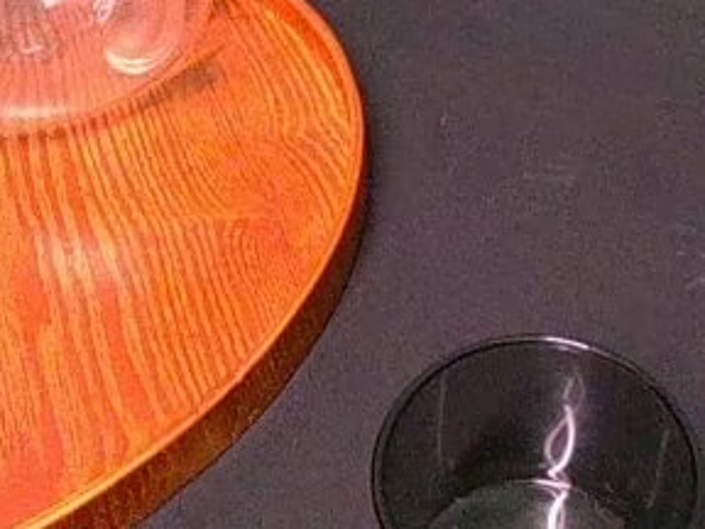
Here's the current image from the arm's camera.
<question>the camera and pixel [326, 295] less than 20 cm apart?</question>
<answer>No</answer>
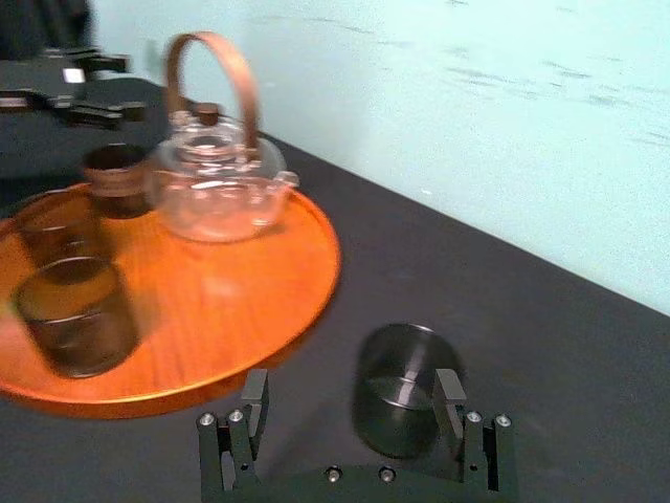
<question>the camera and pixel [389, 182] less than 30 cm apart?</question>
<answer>No</answer>
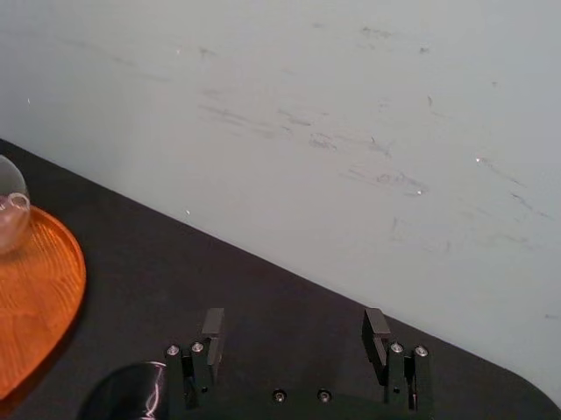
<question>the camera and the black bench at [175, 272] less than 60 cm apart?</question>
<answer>Yes</answer>
